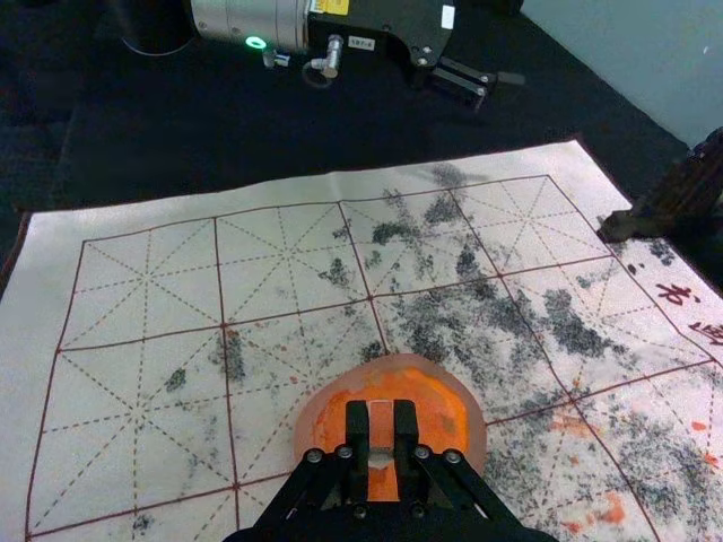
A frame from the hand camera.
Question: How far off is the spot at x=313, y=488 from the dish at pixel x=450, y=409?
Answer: ~0.135 m

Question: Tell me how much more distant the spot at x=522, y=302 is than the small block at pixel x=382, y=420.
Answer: ~0.159 m

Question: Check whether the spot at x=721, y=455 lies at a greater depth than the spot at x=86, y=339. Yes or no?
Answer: no

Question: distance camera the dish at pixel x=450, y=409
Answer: ~0.239 m

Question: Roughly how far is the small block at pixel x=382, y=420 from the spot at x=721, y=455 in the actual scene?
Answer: ~0.216 m

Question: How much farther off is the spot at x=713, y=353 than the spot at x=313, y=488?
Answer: ~0.160 m

